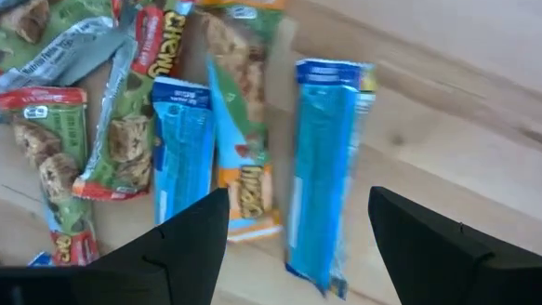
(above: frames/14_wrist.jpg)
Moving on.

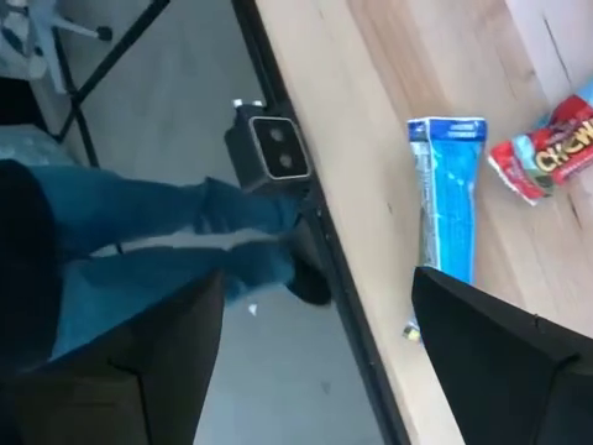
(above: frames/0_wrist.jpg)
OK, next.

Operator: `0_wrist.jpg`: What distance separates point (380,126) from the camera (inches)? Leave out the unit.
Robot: 9.9
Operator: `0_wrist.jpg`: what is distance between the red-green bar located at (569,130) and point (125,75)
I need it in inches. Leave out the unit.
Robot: 75.7
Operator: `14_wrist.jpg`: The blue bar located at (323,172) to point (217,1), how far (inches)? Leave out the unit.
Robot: 3.7
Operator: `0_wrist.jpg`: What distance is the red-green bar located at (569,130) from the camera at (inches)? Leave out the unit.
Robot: 7.1
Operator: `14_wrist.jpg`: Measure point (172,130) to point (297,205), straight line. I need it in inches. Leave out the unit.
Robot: 3.0
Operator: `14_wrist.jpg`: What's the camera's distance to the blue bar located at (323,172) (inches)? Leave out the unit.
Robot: 6.0
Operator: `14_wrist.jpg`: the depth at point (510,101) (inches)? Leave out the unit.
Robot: 5.8
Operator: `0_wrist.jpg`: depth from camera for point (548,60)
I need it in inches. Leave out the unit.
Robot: 7.8
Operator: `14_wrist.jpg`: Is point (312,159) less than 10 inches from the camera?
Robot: yes
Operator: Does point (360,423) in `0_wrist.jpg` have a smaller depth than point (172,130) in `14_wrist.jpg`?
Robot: no
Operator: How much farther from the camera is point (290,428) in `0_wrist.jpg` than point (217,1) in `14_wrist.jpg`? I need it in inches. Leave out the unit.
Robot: 41.8
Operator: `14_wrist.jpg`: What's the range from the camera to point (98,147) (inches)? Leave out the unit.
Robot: 6.5
